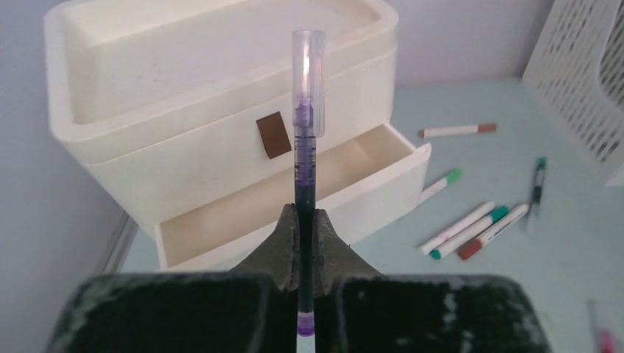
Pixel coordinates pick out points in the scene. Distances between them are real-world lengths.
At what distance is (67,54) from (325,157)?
0.864ft

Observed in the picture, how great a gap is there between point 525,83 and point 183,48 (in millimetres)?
582

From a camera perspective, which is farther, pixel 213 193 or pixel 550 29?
pixel 550 29

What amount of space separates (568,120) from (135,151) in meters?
0.573

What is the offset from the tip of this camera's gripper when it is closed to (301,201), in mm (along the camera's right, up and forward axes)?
(-4, 8, -17)

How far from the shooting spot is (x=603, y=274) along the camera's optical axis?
1.130 feet

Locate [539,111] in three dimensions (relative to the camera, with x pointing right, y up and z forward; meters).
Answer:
(0.381, 0.112, 0.527)

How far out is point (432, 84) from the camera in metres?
0.616

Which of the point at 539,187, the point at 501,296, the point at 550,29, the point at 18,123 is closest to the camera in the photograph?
the point at 501,296

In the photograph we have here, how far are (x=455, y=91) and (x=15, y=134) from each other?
0.663 m

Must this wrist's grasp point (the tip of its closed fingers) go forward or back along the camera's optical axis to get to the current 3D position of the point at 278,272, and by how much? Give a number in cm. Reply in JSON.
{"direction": "back", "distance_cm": 7.2}

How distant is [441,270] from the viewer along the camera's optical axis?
0.369 meters

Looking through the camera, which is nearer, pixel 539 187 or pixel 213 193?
pixel 213 193

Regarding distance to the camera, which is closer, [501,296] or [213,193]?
[501,296]

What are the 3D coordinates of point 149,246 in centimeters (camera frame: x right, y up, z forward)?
(-23.0, -9.6, 43.8)

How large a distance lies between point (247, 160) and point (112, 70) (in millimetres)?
148

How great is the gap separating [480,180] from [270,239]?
0.427 metres

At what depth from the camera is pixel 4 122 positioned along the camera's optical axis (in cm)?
35.6

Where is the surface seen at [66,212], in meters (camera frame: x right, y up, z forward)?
(-0.336, -0.048, 0.426)

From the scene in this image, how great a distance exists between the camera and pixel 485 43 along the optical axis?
1.827 ft

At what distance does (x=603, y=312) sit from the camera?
32.0 cm

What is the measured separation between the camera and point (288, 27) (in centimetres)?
28.9

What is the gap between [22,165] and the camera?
37.3cm

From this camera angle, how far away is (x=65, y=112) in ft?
0.692

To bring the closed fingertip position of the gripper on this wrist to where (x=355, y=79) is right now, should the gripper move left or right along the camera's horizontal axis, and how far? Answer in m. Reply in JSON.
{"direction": "right", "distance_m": 0.036}

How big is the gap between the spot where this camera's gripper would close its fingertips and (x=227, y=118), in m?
0.119

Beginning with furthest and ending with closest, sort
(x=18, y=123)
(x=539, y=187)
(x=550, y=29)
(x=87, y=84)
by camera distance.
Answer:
(x=550, y=29)
(x=539, y=187)
(x=18, y=123)
(x=87, y=84)
